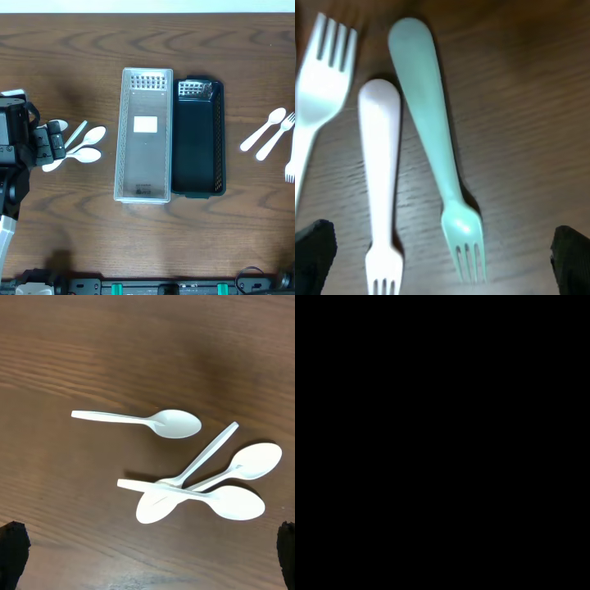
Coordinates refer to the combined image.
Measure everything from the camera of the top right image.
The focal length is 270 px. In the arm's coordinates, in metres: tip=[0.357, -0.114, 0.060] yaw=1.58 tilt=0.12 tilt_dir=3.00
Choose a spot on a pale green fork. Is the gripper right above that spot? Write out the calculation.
Pale green fork: pixel (435, 139)
Spot straight below the gripper: (440, 172)
Offset right in the picture ≈ -0.003 m
Offset up in the picture ≈ 0.020 m
Picture right, in the arm's axes = (cos(yaw), sin(yaw)) = (cos(1.58), sin(1.58)) = (-0.009, 1.000)
Picture up, in the arm's axes = (-sin(yaw), cos(yaw)) = (-1.000, -0.009)
Move = offset right × picture right + offset up × picture up = -0.003 × (-0.009, 1.000) + 0.020 × (-1.000, -0.009) = (-0.020, -0.003) m
New position = tip + move = (0.357, -0.114) + (-0.020, -0.003) = (0.337, -0.117) m
Distance to move = √((-0.020)² + (-0.003)²) = 0.02022 m
Lined up (within 0.02 m)? 0.02022 ≥ 0.02, so no
